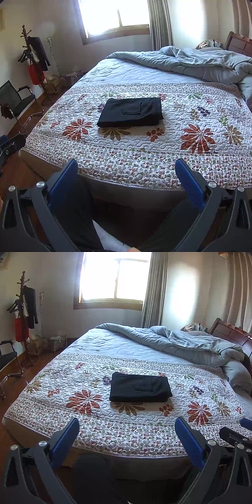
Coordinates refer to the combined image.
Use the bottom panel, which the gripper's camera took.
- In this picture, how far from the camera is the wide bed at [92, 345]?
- Roughly 48.0 in from the viewpoint.
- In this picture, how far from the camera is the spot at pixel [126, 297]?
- Roughly 77.5 in from the viewpoint.
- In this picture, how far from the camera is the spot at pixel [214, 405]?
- Roughly 23.0 in from the viewpoint.
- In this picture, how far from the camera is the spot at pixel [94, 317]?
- Roughly 83.4 in from the viewpoint.
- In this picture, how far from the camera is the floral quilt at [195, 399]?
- Roughly 25.0 in from the viewpoint.
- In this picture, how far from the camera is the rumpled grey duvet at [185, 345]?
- Roughly 43.6 in from the viewpoint.
